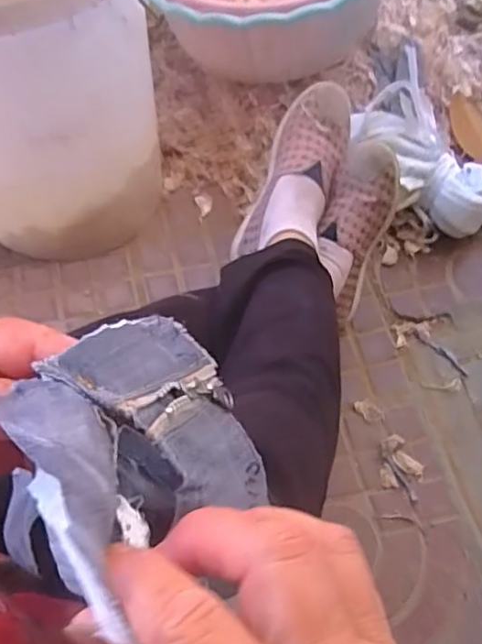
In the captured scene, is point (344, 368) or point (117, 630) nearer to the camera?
point (117, 630)

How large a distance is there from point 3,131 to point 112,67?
0.440 feet

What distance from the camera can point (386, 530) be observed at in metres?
0.628

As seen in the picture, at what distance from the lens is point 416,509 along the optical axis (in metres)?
0.640

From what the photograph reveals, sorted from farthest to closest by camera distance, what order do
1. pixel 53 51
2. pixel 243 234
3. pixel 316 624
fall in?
pixel 243 234
pixel 53 51
pixel 316 624

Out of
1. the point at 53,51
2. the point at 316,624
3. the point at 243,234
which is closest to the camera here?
the point at 316,624

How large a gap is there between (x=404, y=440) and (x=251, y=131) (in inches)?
19.99

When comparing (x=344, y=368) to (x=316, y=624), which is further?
(x=344, y=368)

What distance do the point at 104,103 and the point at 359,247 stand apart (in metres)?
0.319

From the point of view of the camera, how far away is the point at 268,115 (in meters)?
0.940

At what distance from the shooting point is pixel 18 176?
77.0 centimetres

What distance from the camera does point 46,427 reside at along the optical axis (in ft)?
0.583

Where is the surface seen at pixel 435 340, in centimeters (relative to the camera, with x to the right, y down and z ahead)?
(25.5, 2.9, 78.6)

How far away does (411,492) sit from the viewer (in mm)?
652

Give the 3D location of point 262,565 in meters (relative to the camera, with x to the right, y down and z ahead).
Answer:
(0.005, 0.060, 0.140)

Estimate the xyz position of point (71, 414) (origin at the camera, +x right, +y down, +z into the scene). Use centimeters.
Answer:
(-5.2, 3.0, 19.0)

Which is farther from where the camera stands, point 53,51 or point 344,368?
point 344,368

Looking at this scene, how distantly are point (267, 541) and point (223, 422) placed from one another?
101 mm

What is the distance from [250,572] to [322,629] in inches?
0.87

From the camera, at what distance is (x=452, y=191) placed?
0.814 metres

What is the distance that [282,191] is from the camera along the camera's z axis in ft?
2.286

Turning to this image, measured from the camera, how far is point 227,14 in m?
0.834

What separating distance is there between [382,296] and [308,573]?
2.324 ft
